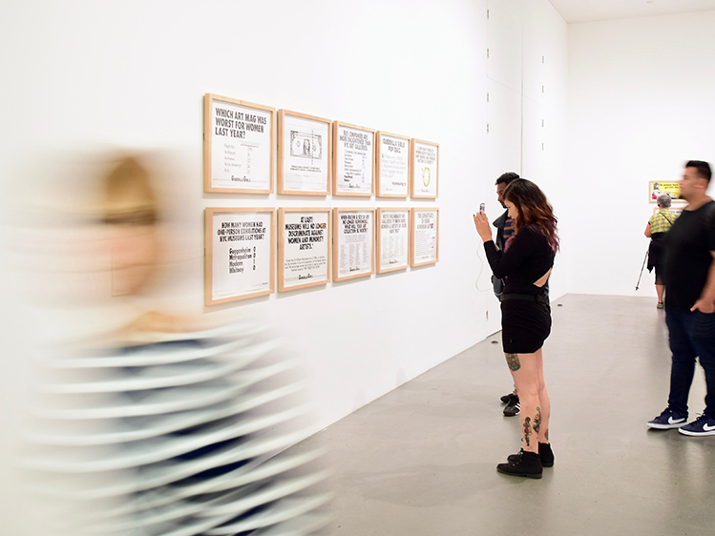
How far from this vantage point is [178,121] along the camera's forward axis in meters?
2.88

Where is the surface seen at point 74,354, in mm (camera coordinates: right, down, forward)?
(-376, 115, 875)

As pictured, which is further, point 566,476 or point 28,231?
point 566,476

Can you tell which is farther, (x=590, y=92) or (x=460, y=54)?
(x=590, y=92)

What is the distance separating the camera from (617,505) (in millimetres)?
2957

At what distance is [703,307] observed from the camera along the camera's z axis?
3.61 m

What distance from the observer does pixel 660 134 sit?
10349 mm

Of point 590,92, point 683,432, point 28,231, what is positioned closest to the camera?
point 28,231

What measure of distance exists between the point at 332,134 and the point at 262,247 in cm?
97

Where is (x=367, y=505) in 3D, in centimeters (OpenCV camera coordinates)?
(4, 108, 297)

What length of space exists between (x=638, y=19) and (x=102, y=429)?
11488mm

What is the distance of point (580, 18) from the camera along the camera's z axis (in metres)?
10.6

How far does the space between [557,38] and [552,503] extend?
8809 millimetres

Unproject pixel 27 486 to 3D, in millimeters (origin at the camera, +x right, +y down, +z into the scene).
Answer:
(-437, 290, 871)

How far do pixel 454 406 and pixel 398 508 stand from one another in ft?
5.22

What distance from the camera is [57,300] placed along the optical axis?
1.94 meters

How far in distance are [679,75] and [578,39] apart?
5.57ft

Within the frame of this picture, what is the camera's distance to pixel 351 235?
4239 mm

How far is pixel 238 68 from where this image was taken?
10.6 ft

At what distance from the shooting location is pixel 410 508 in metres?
2.94

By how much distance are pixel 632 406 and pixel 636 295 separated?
6.70 meters

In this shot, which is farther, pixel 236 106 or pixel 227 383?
pixel 236 106

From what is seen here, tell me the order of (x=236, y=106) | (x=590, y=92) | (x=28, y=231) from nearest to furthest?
(x=28, y=231)
(x=236, y=106)
(x=590, y=92)
